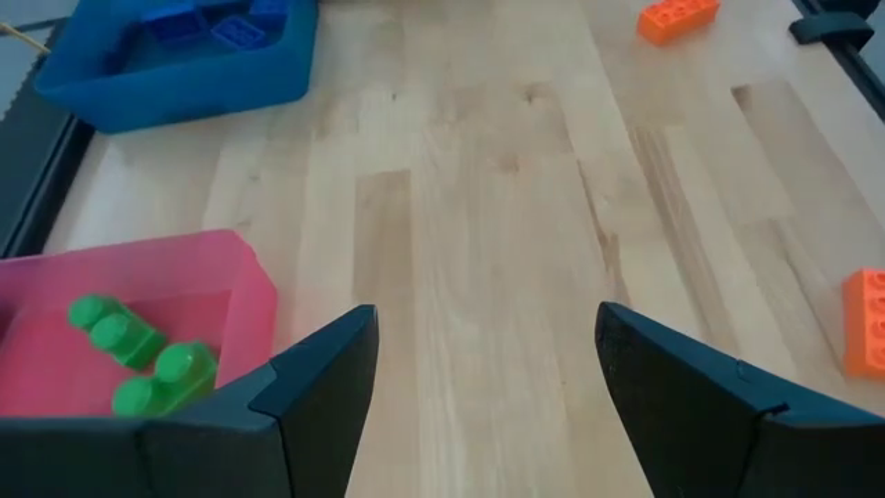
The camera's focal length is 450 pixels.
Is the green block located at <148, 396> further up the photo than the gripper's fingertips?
Nope
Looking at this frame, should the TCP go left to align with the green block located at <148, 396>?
Yep
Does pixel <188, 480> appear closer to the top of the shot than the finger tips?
Nope
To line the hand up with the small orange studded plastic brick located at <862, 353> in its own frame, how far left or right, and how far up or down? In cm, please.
right 22.9, down 8.6
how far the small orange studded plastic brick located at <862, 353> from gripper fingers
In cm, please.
27.5
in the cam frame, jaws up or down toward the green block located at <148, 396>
down
